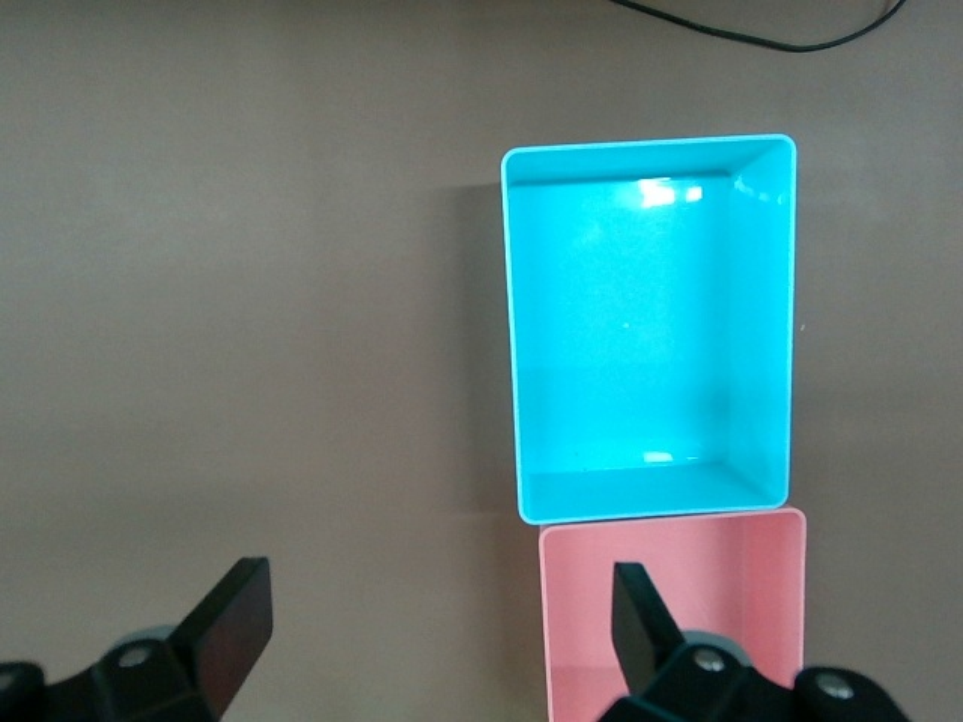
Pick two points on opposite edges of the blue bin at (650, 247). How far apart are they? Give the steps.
Actual span ~ 25.1 cm
Edge pixels: (513, 336), (792, 322)
Span in the image = sqrt((792 - 513)**2 + (336 - 322)**2) = 279 px
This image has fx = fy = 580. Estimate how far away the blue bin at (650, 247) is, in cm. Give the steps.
Depth = focal length * actual span / span in the image = 580 * 25.1 / 279 = 52.2 cm
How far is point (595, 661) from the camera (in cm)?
63.5
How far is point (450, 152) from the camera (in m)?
0.562
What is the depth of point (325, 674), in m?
0.633
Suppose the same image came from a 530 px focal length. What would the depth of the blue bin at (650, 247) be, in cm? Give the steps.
Depth = focal length * actual span / span in the image = 530 * 25.1 / 279 = 47.7 cm
